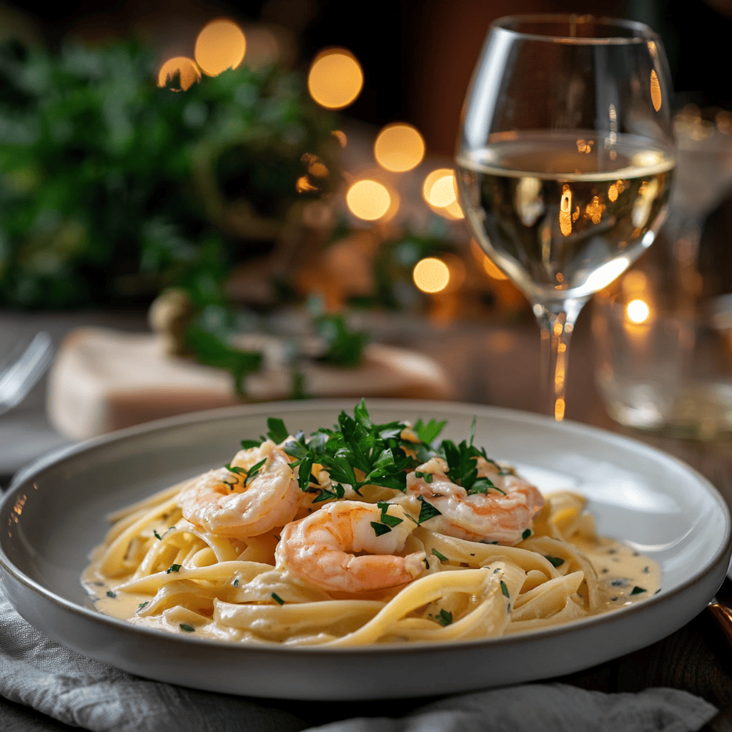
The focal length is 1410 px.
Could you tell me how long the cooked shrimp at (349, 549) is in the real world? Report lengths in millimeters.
52 mm
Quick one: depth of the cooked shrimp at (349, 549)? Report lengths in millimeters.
504 mm
